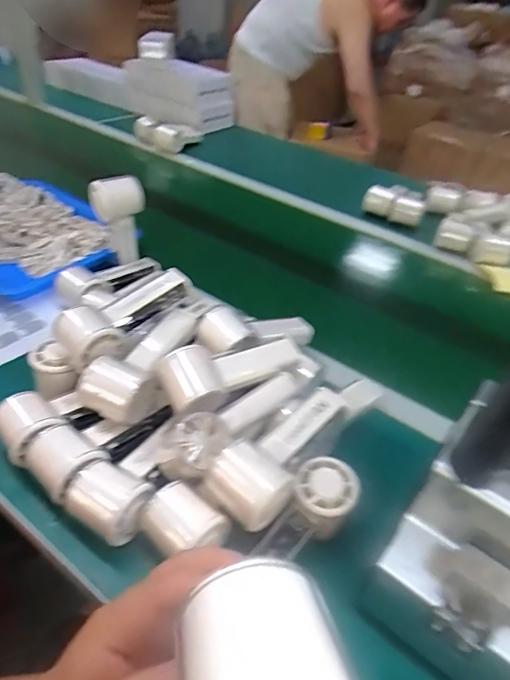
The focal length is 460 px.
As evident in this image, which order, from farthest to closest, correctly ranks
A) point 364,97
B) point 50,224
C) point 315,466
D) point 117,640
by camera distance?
point 364,97 > point 50,224 > point 315,466 > point 117,640

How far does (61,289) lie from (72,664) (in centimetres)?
51.7

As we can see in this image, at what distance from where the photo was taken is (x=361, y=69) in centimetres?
187.0

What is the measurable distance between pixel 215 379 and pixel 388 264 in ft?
2.364

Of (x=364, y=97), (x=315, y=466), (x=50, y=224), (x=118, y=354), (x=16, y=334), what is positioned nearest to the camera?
(x=315, y=466)

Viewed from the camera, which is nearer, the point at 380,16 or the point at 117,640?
the point at 117,640

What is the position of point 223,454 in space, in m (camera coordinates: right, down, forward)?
(-0.027, 0.098, 0.395)

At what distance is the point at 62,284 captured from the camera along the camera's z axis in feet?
2.138

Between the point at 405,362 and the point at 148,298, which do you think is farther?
the point at 405,362

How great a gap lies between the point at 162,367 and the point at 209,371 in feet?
0.160

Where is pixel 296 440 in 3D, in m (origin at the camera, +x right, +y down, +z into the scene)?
(0.038, 0.092, 0.422)

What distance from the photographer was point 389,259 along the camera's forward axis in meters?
1.070

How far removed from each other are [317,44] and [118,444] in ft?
7.087

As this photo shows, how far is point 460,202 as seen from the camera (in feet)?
3.372

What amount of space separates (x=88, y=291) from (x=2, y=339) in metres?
0.129

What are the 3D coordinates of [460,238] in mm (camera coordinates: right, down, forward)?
(404, -199, 909)

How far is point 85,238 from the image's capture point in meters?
0.766

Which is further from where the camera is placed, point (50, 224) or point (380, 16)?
point (380, 16)

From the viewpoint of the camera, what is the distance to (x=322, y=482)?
41.9 centimetres

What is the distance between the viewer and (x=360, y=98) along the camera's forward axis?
1.986m

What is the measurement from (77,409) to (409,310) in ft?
2.597

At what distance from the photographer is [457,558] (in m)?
0.337

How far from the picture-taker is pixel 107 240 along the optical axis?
76.6 cm
